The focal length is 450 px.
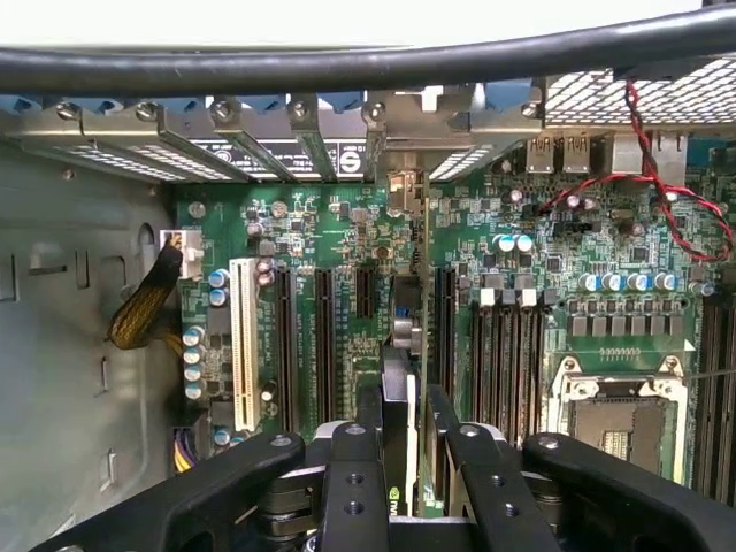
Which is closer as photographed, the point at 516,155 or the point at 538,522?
the point at 538,522

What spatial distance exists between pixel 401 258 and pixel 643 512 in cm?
16.5

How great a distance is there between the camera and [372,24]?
77 millimetres

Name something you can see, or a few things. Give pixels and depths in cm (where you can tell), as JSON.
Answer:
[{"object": "small green logo", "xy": [396, 496]}, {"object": "CPU socket", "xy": [615, 415], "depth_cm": 24.0}, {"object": "gpu", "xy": [400, 374], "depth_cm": 14.9}]

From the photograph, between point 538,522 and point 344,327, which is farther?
point 344,327

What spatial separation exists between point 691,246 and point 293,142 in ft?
0.711

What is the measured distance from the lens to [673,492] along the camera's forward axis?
0.084m

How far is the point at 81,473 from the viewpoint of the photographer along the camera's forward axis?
163mm

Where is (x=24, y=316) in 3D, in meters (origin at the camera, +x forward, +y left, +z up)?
(0.136, 0.104, -0.011)

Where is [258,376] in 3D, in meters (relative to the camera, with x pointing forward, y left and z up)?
(0.234, 0.056, -0.049)

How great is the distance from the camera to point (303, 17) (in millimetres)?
77

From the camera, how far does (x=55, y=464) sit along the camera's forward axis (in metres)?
0.149

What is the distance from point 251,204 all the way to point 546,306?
156 millimetres

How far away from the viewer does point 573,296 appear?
9.30 inches

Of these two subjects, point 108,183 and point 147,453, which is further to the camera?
point 147,453

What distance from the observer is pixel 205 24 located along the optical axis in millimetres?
76

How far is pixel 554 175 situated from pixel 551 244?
0.115 ft

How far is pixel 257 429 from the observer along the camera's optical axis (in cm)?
23.5
